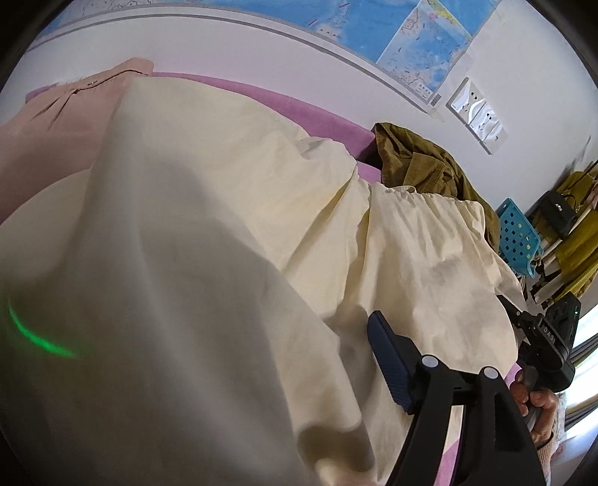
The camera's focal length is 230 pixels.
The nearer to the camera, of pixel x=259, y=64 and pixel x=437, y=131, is pixel x=259, y=64.
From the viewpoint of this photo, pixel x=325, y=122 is 32 cm away.
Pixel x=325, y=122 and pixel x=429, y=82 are 22 cm apart.
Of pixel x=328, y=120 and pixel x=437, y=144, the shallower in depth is pixel x=328, y=120.
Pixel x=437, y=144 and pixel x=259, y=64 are 38 cm apart.
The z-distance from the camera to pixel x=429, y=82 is 27 cm.
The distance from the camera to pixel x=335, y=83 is 27 cm.
